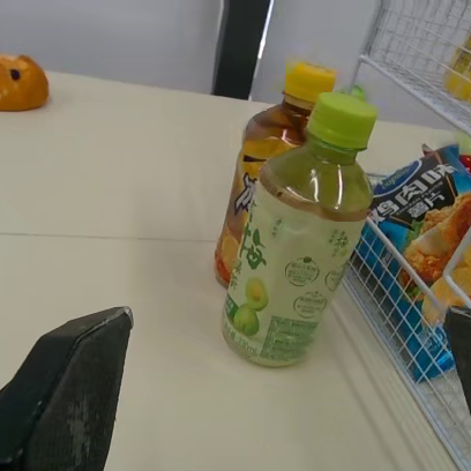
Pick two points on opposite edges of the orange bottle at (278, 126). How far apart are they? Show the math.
Real span ≈ 12.9 cm
Endpoints: (219, 237), (312, 64)
Span in pixels = √((312 - 219)² + (237 - 64)²) = 196 px
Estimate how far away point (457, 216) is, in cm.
30.3
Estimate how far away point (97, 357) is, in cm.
8.2
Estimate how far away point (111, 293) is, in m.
0.30
